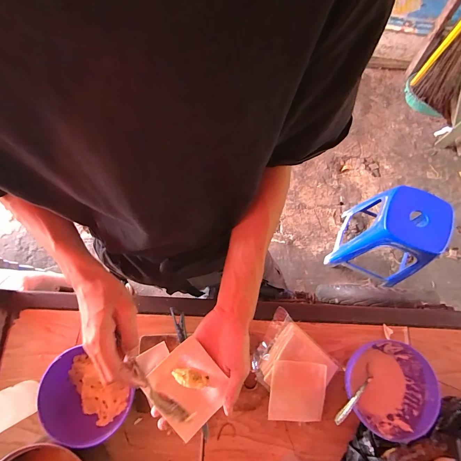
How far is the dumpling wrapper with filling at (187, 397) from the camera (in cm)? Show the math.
Opposite edges: (163, 358), (211, 417)
Real size ≈ 10.7 cm
Size in pixels = sqrt((211 - 163)^2 + (417 - 358)^2) = 76 px
Focal length ≈ 280 px
Depth = focal length * real size / size in pixels = 280 * 10.7 / 76 = 39.4 cm
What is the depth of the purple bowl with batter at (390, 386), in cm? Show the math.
Opposite edges: (393, 340), (393, 442)
Real size ≈ 18.7 cm
Size in pixels = 442 - 340 = 102 px
Depth = focal length * real size / size in pixels = 280 * 18.7 / 102 = 51.3 cm
